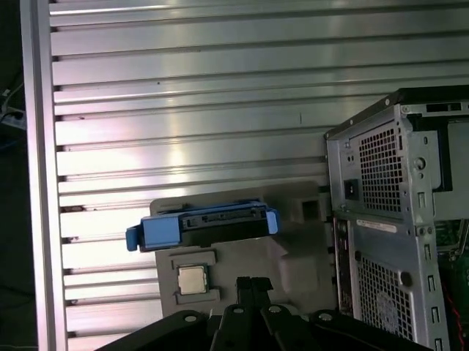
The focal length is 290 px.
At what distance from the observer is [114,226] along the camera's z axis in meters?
0.374

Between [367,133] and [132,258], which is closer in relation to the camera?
[367,133]

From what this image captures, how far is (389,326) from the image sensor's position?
0.827 ft

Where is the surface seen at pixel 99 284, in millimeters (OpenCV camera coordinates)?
(-172, 136, 371)

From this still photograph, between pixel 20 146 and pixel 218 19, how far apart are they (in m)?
1.174

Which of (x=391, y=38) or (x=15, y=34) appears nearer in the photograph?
(x=391, y=38)

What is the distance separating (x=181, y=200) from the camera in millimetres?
373

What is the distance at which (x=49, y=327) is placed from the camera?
0.365 metres

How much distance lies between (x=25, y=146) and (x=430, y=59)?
1380mm

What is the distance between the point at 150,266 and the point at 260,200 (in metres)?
0.165

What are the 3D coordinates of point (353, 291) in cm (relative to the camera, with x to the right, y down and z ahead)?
(13.3, 12.5, 31.8)

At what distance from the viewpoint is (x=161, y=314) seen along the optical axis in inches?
14.49

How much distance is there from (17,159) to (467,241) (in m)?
1.449

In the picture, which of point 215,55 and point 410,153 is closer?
point 410,153

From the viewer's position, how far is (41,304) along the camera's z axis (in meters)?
0.365

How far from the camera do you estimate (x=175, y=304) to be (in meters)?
0.354

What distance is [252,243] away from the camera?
1.208 ft
